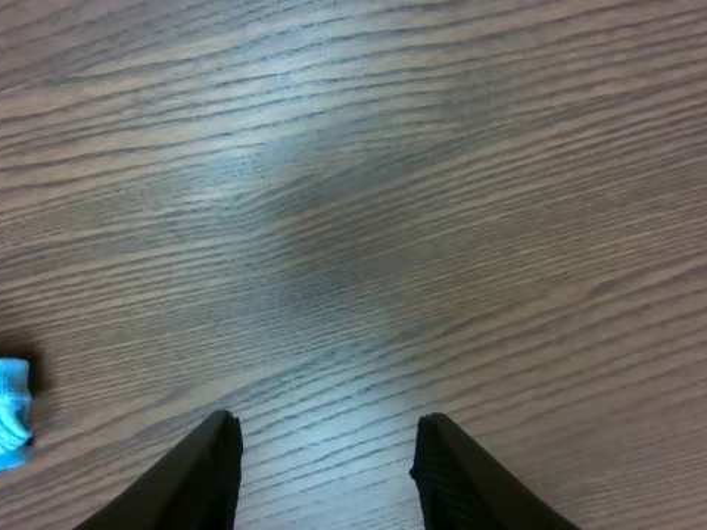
- So how far away from us is the spot at column 290, row 410 in this picture in cm? Say it as you would aloud.
- Twenty-six centimetres.
- If you stretched a string from the spot at column 311, row 93 straight to the spot at column 317, row 71, how long would it be in cm? Say it as you would aloud.
- One centimetre.
- I'm wondering how far the spot at column 224, row 343 is from the spot at column 290, row 410. Use cm. Say it as you would aloud.
- Five centimetres.
- what depth is the spot at column 501, row 178 at
Use cm. Say it as you would aloud.
- Twenty-four centimetres.
